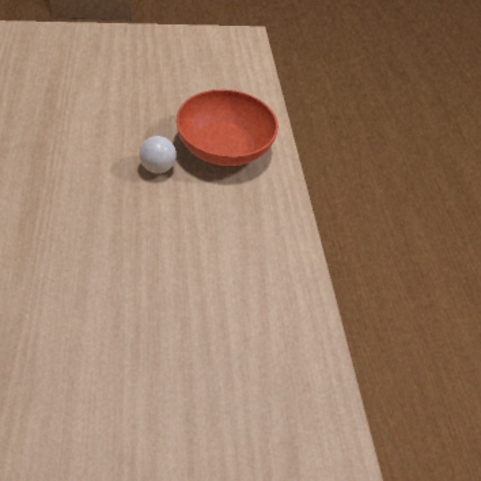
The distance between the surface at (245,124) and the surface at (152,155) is 14 centimeters.
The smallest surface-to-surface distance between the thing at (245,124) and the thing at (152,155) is 1 centimeter.
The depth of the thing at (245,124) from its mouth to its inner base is 3 centimeters.
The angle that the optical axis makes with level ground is 52 degrees.
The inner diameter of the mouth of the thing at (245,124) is 11 centimeters.
